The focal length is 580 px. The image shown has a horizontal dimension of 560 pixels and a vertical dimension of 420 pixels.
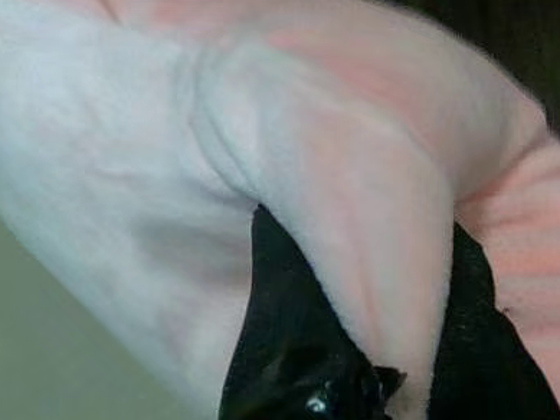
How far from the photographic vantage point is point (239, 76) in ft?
0.30

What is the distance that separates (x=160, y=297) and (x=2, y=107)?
0.228 feet

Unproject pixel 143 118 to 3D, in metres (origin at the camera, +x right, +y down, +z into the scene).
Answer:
(-0.028, -0.019, 0.123)

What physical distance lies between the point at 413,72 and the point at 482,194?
3.3 centimetres

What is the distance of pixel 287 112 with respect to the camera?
0.08 m

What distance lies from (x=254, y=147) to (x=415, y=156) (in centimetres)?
2.2

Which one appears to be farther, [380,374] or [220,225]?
[220,225]

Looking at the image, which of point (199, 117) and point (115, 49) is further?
point (115, 49)

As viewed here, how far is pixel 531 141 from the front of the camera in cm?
11.2

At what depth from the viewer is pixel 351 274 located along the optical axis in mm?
63

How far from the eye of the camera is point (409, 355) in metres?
0.06

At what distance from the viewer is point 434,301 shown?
0.06 m

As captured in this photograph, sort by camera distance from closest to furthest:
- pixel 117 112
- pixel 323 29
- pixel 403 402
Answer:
1. pixel 403 402
2. pixel 323 29
3. pixel 117 112

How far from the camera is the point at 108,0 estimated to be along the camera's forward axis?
0.14m

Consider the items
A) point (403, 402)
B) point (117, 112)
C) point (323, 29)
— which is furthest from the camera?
point (117, 112)

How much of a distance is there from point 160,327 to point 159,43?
0.06 metres

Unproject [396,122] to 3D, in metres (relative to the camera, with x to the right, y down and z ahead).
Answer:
(0.015, -0.011, 0.075)

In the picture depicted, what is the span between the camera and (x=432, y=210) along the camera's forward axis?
2.70 inches

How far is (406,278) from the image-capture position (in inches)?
2.47

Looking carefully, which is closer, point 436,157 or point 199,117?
point 436,157

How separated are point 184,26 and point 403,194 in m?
0.07

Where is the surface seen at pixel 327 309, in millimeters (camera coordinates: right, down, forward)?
(5, 10, 62)
